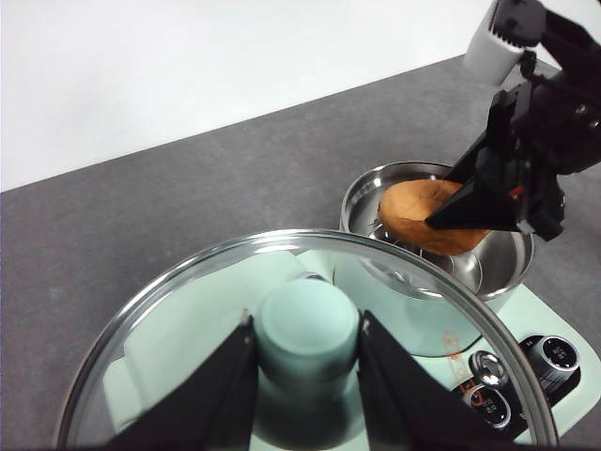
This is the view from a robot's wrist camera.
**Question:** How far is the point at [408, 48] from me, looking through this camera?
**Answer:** It's roughly 800 millimetres from the lens.

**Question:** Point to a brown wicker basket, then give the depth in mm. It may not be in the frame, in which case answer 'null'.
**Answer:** null

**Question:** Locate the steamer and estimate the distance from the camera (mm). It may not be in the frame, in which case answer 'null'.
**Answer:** [502, 258], 367 millimetres

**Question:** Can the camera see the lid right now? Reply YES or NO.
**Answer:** YES.

